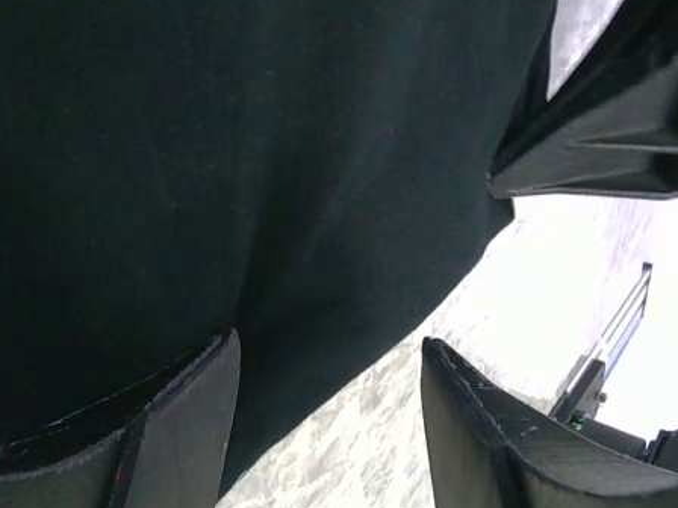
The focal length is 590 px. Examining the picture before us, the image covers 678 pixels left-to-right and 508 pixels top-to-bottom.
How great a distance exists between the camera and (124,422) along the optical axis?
0.285ft

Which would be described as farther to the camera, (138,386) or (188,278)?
(188,278)

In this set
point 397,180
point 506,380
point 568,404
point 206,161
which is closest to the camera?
point 206,161

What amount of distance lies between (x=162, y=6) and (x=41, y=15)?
2.4cm

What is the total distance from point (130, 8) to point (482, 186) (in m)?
0.165

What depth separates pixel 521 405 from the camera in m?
0.096

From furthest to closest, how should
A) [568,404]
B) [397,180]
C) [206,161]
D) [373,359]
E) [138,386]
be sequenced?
[568,404]
[373,359]
[397,180]
[206,161]
[138,386]

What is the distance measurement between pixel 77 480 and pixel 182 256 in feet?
0.257

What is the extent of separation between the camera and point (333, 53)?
6.21 inches

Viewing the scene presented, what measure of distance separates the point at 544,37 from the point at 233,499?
21.5cm

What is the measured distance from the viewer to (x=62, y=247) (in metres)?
0.117

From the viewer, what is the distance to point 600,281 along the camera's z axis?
508mm

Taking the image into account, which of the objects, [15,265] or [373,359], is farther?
[373,359]

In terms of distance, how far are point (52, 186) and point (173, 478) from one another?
0.058 metres

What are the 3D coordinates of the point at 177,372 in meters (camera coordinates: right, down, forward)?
(-0.031, 0.023, 0.113)

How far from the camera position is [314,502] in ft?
0.733

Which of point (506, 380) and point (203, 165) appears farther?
point (506, 380)

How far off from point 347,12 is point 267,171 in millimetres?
47

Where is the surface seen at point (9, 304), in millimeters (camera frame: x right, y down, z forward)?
(-62, 10, 112)

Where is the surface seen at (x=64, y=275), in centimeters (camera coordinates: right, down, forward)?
(-5.5, 0.4, 11.9)

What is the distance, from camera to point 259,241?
6.30 inches

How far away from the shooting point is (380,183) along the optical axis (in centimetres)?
19.4

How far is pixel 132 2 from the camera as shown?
0.114 meters
